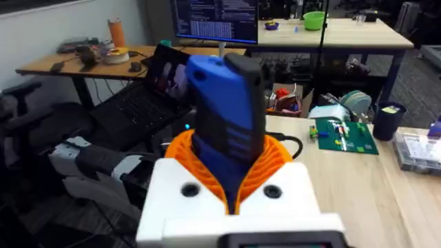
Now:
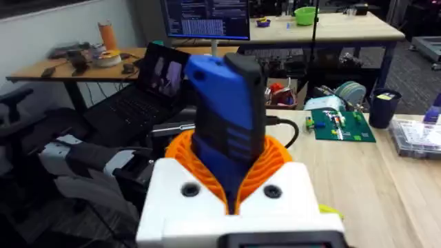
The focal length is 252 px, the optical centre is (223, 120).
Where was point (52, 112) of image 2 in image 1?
[59, 106]
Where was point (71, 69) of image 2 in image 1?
[79, 64]
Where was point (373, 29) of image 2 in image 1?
[382, 37]
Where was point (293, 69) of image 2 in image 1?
[299, 74]
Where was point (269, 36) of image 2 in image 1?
[277, 40]
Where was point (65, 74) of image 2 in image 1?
[73, 70]
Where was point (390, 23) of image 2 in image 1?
[399, 31]
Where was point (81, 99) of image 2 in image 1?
[88, 95]
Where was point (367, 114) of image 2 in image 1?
[371, 126]
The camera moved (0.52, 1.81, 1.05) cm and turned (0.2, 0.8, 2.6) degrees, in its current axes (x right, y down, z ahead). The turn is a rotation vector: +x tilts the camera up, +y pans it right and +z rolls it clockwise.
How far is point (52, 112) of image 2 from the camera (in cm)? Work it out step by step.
In image 1: (59, 106)
Lens distortion: small
Corrected for the turn = (59, 106) rotated by (-0.2, -0.8, -2.6) degrees = (54, 114)
Shift in x = 54 − 52 = 2 px, too small to triangulate
Depth by eye ≈ 183.5 cm
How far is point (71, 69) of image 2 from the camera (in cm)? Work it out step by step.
In image 1: (79, 64)
Lens distortion: small
Corrected for the turn = (79, 64) rotated by (-0.2, -0.8, -2.6) degrees = (72, 71)
Shift in y = 71 − 69 = 2 px, too small to triangulate
Depth by eye ≈ 175.6 cm
